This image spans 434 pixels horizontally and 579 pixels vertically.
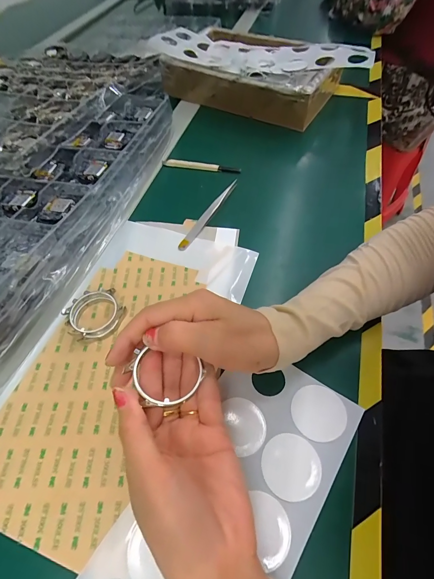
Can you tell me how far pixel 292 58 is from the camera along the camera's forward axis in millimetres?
496

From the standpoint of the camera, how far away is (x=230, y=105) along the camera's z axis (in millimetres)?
505

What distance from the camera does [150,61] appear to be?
1.910ft

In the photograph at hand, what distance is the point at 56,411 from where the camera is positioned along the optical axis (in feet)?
0.829

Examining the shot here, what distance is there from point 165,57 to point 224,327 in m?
0.538

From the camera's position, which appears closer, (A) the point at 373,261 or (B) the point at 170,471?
(B) the point at 170,471

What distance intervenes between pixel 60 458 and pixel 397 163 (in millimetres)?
1336

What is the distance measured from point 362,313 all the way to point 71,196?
336 millimetres

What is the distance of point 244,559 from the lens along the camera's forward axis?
0.158m

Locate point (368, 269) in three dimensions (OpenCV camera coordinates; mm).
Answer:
(125, -16, 249)

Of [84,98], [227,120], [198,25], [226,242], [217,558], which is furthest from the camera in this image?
[198,25]

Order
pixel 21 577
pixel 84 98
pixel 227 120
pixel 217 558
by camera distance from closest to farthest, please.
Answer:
pixel 217 558 → pixel 21 577 → pixel 84 98 → pixel 227 120

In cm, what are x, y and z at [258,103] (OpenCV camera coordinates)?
(6.5, -29.3, 47.4)

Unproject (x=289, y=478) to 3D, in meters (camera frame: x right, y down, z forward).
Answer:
(0.056, 0.144, 0.230)

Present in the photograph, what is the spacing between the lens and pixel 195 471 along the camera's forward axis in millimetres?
186

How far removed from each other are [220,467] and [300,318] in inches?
4.35

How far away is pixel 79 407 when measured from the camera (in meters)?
0.253

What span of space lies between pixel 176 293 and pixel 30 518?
0.207 meters

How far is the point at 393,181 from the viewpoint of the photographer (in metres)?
1.196

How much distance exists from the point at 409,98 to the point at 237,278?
980mm

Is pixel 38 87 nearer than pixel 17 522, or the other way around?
pixel 17 522

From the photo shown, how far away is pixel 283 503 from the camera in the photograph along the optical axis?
21.2 cm
